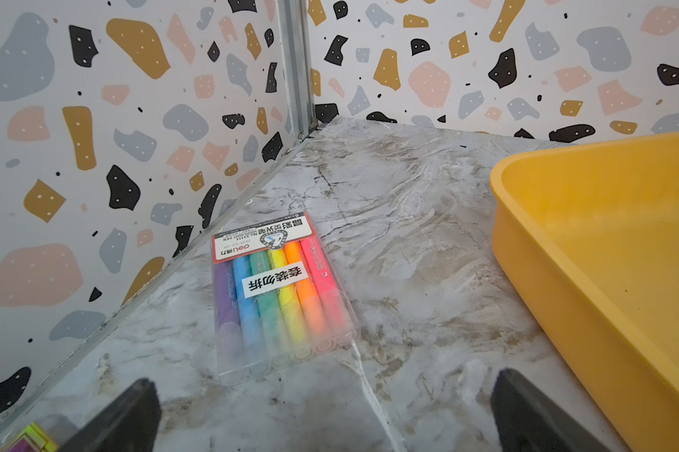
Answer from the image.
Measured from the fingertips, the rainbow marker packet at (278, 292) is 6.2 inches away.
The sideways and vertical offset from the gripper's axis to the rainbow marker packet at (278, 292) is 1.2 inches left and 3.1 inches down.
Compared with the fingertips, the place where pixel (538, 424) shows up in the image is lower.
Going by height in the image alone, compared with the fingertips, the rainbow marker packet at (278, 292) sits higher.
